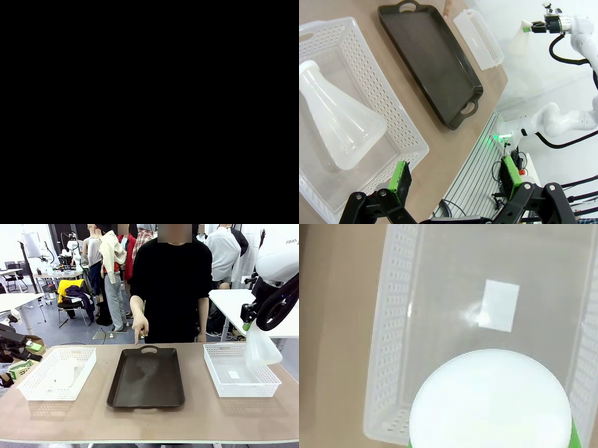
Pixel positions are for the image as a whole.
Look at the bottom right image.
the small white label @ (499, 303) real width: 0.04m
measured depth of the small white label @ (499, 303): 0.39m
